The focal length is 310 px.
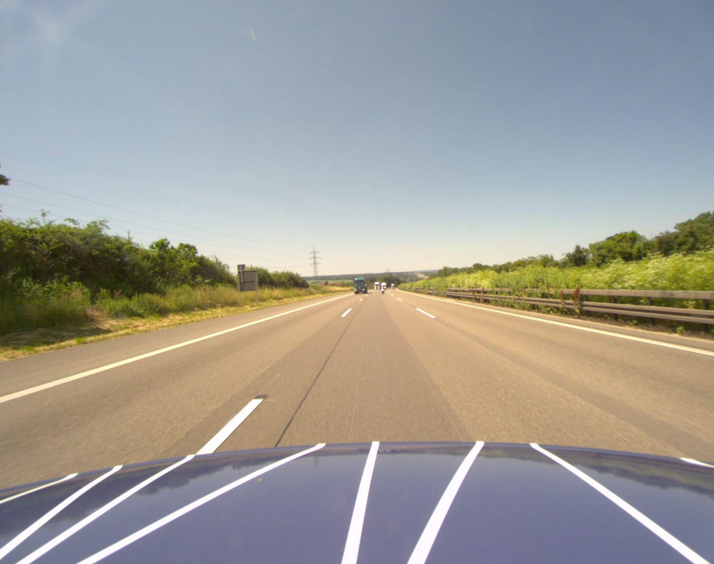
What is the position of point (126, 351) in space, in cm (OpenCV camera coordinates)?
(-676, 206, 952)

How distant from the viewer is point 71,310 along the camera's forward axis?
45.5ft

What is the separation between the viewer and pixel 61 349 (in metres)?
10.2

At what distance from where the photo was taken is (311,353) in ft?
26.0

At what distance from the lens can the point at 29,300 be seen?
13.5 m

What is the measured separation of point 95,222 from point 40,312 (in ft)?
28.5

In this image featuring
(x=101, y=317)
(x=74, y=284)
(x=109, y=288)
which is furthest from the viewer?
(x=109, y=288)

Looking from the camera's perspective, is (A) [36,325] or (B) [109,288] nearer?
(A) [36,325]

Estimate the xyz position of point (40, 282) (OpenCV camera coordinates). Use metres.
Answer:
(-15.23, 0.03, 15.96)

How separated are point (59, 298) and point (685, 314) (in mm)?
23539

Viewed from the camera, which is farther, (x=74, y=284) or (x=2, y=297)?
(x=74, y=284)

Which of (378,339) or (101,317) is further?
(101,317)

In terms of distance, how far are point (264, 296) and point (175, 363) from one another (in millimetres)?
29049

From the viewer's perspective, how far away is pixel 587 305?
10936 mm

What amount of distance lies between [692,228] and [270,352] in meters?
43.2

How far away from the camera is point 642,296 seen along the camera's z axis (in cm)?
828

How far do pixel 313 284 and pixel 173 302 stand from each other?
5114cm

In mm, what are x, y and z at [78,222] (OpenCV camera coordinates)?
(-15986, -3379, 18984)

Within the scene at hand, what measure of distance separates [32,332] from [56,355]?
13.6 ft

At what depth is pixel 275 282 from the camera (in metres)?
47.5

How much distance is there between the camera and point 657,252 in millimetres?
33841

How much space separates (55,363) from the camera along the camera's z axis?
813cm

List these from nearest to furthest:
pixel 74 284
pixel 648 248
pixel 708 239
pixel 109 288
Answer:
pixel 74 284, pixel 109 288, pixel 708 239, pixel 648 248
